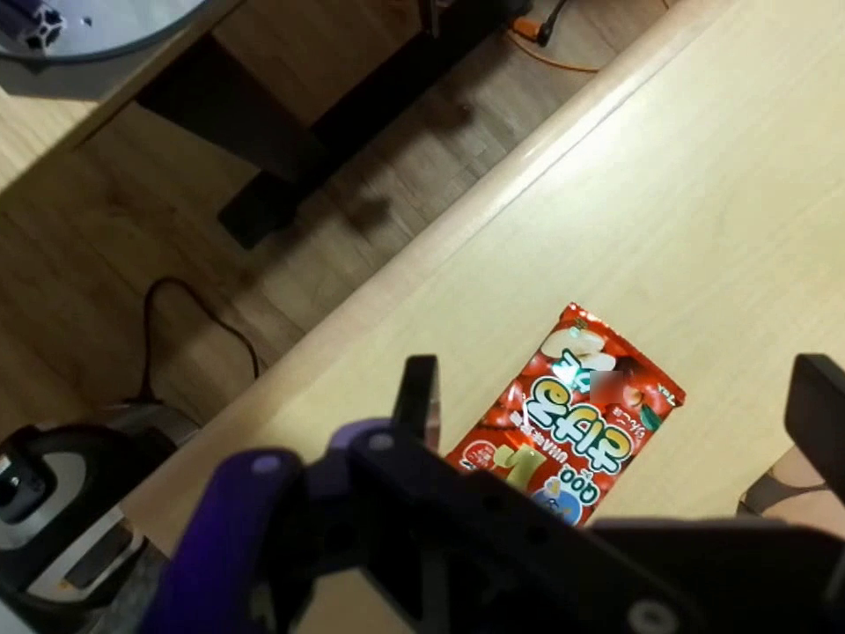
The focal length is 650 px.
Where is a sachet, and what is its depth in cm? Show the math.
Location: (586, 410)
Opposite edges: (511, 379), (625, 471)
Span in the image = √((625 - 511)² + (471 - 379)²) = 146 px
True span ≈ 9.5 cm
Distance from the camera = focal length · true span / span in the image = 650 · 9.5 / 146 = 42.3 cm
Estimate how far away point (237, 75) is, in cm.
57.3
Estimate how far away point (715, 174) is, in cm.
42.7
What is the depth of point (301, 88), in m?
1.159
